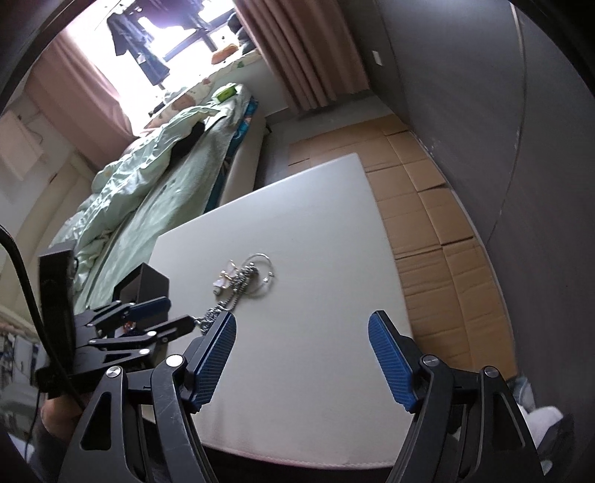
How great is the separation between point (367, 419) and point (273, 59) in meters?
1.671

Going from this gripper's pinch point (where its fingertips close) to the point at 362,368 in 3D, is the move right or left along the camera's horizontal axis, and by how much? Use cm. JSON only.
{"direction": "right", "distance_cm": 4.8}

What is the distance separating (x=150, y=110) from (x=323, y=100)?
1876mm

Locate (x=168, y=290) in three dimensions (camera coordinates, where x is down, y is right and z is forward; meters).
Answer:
(0.056, -0.211, 0.322)

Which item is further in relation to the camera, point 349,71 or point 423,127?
point 349,71

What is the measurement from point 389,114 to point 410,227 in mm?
852

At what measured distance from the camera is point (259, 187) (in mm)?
1172

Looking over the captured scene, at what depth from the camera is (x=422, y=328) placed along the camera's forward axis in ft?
1.721

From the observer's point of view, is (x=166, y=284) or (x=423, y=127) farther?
(x=423, y=127)

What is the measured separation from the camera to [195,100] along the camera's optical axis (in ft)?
4.355

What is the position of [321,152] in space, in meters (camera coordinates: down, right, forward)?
(-0.549, 0.109, 1.122)

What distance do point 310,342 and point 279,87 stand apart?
1724 mm

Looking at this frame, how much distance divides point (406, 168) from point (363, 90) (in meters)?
0.950

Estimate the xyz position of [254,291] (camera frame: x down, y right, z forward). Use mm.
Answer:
(39, -50, 249)

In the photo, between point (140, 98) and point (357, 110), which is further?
point (140, 98)

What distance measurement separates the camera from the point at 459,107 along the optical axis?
41.2 centimetres

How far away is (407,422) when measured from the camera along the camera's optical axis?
0.120 m

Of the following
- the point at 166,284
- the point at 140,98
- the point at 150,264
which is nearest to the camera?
the point at 166,284

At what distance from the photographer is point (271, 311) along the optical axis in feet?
0.746

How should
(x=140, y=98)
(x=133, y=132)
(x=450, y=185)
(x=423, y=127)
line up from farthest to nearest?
(x=140, y=98) > (x=133, y=132) > (x=423, y=127) > (x=450, y=185)

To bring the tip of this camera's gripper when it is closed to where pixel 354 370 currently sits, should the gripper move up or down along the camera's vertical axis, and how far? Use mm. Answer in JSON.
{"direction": "down", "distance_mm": 54}

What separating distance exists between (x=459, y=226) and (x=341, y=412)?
0.702 metres

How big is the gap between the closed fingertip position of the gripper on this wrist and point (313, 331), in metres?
0.075

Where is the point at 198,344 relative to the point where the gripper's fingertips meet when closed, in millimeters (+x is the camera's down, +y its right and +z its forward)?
(-1, -42, -48)

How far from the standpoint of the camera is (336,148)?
1087 mm

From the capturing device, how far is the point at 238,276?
266mm

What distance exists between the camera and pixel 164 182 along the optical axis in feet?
2.129
